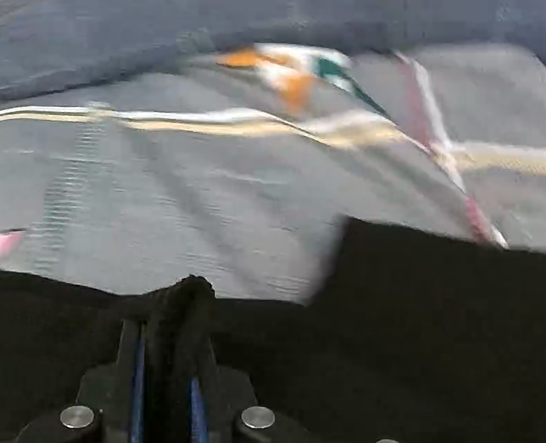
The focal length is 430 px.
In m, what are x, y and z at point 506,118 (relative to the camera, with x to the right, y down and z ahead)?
(0.145, -0.059, 0.226)

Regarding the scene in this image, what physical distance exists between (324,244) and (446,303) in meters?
0.06

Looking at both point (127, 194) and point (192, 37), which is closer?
point (127, 194)

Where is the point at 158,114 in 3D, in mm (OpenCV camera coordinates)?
(-69, -67, 252)

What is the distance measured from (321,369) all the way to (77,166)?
184 mm

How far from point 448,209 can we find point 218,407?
15.5 centimetres

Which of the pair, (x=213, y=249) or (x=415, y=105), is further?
(x=415, y=105)

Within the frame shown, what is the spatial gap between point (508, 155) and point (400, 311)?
0.12 m

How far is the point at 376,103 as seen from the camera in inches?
9.54

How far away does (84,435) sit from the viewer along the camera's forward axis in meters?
0.07

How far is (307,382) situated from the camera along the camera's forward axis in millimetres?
136

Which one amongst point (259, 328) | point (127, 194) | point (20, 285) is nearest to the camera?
point (259, 328)

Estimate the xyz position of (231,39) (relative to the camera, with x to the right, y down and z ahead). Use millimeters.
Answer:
(-23, -124, 274)

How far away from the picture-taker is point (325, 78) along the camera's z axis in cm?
25.6

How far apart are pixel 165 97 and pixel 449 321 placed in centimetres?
21.1

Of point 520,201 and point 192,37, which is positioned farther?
point 192,37

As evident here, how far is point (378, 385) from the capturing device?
0.454 ft

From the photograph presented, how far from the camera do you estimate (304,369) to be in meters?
0.14

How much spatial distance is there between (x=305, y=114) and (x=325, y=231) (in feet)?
0.26

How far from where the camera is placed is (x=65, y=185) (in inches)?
8.95

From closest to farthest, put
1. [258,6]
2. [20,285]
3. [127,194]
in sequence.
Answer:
[20,285] < [127,194] < [258,6]

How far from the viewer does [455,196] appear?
7.84 inches

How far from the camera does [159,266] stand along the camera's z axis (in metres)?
0.20
